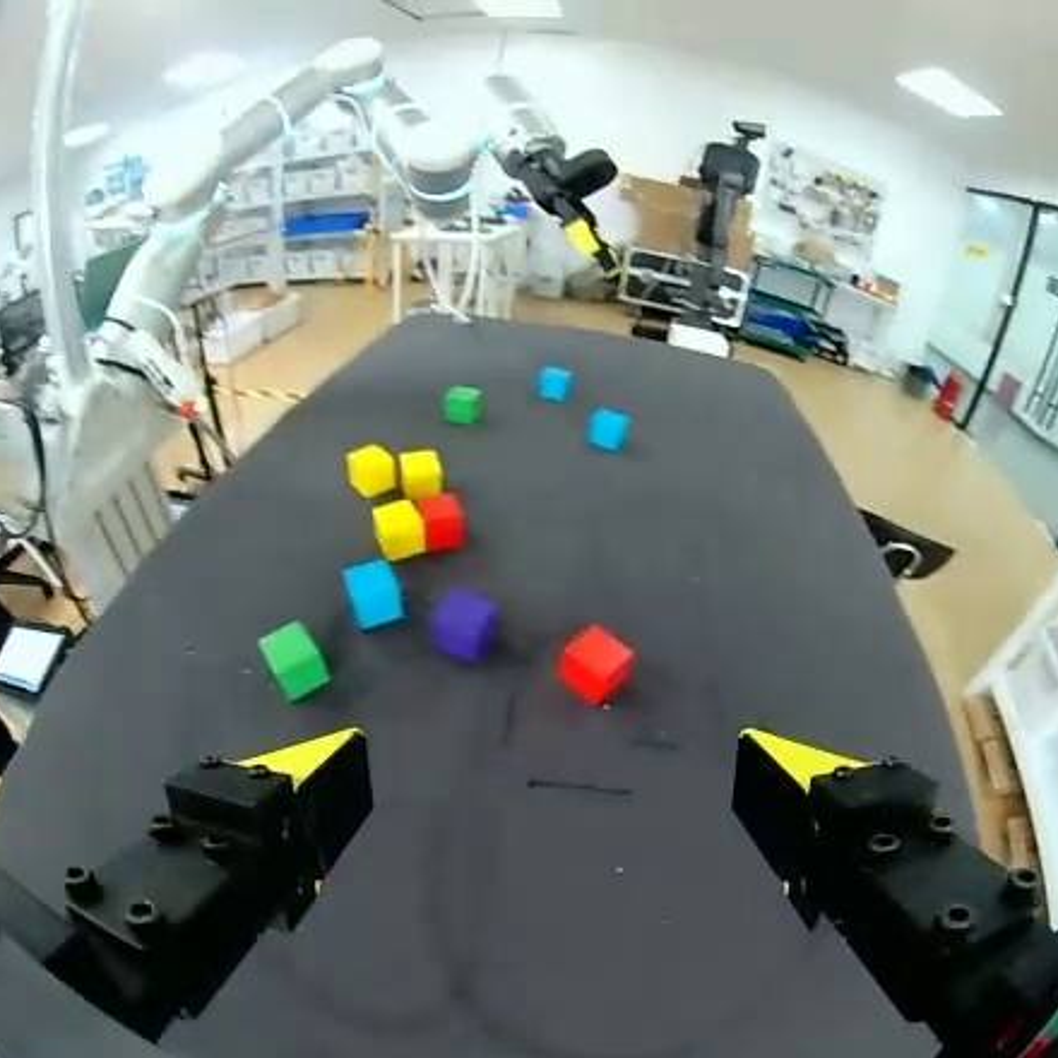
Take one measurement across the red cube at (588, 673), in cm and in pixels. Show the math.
Actual size: about 4.2 cm
Edges: (573, 694), (615, 638)
Size in pixels = sqrt((615 - 573)^2 + (694 - 638)^2) = 70 px
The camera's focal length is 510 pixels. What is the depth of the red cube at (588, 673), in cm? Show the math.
Depth = focal length * actual size / size in pixels = 510 * 4.2 / 70 = 30.6 cm
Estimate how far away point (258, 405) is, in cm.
212.8
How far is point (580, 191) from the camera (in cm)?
48.8
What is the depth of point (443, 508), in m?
0.373
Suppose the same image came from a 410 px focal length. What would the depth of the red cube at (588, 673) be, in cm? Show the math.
Depth = focal length * actual size / size in pixels = 410 * 4.2 / 70 = 24.6 cm
